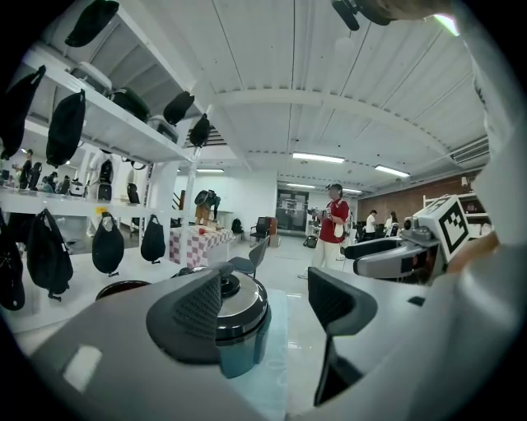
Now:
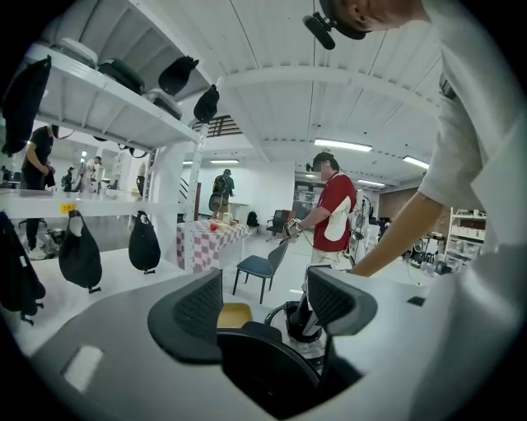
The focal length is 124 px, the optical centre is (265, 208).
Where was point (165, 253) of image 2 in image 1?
hidden
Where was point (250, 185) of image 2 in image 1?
[235, 193]
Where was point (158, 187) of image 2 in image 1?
[155, 195]
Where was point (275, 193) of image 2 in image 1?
[258, 200]
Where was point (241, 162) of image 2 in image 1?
[226, 171]
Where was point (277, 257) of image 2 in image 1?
[256, 257]
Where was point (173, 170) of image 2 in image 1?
[168, 182]
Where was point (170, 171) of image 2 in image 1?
[165, 182]
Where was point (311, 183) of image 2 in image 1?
[293, 191]
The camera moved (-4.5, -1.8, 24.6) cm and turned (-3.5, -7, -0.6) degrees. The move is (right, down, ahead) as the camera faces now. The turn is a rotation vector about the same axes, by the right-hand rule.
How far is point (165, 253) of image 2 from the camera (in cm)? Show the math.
Match in image 1: hidden, so can't triangulate
Depth ≈ 91.7 cm
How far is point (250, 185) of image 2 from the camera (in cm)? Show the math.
Match in image 1: (235, 193)
Lens distortion: small
Without the rotation = (235, 193) rotated by (3.5, 7, 0.6) degrees = (251, 185)
Disparity in x = 251 - 250 = 1 px, too small to triangulate
Depth ≈ 448.1 cm
